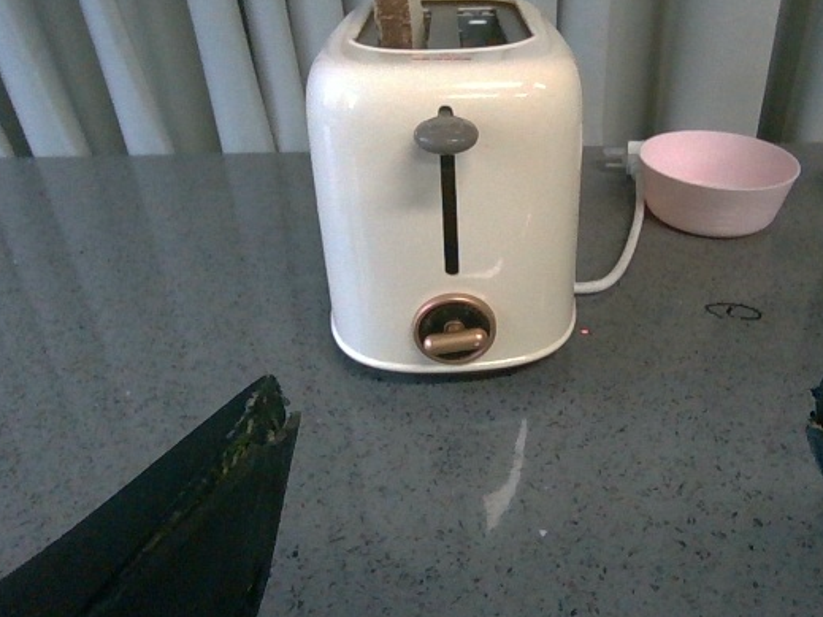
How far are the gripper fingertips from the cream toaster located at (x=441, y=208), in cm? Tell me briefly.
Estimated at 17.0 cm.

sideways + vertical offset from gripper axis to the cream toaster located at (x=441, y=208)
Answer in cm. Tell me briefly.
You'd move 2.5 cm to the left and 4.8 cm down.

